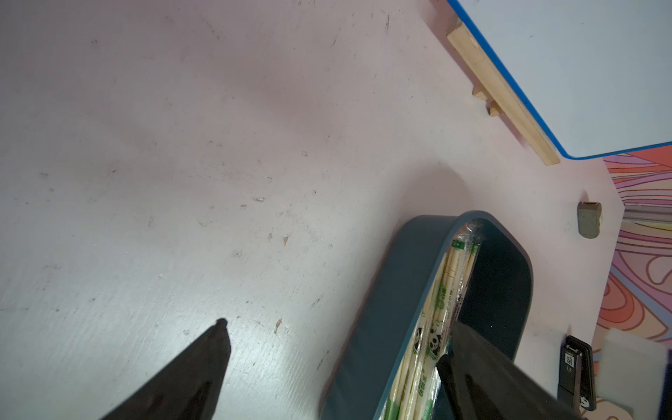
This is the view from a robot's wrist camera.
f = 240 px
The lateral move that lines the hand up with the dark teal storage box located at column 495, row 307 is 18 cm to the right.
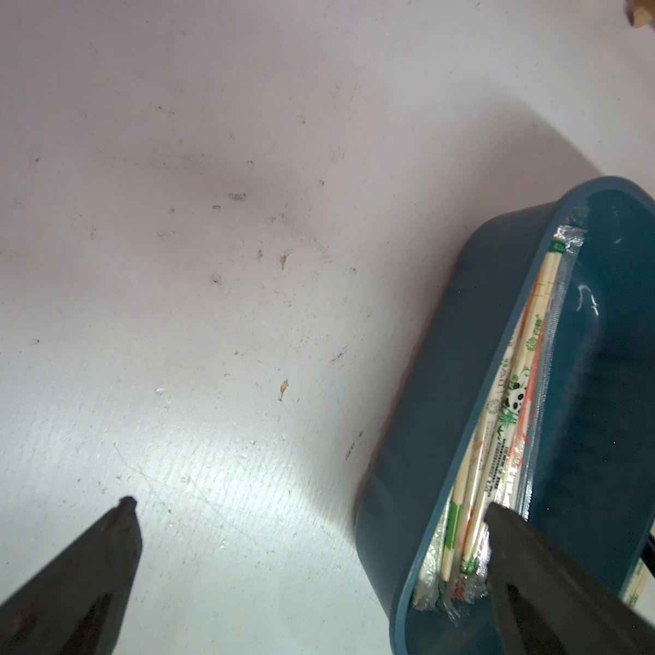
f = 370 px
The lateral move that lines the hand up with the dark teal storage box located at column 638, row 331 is 22 cm to the right.
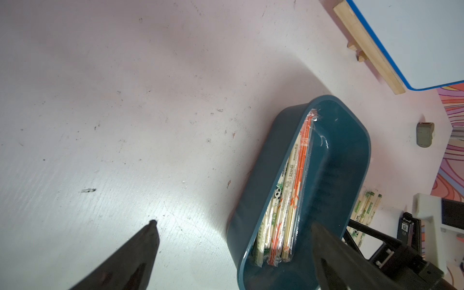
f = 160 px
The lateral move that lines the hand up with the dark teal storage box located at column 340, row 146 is 18 cm to the right.
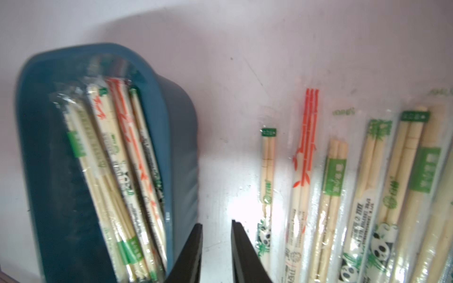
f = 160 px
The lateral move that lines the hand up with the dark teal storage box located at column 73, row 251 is 17 cm to the left.
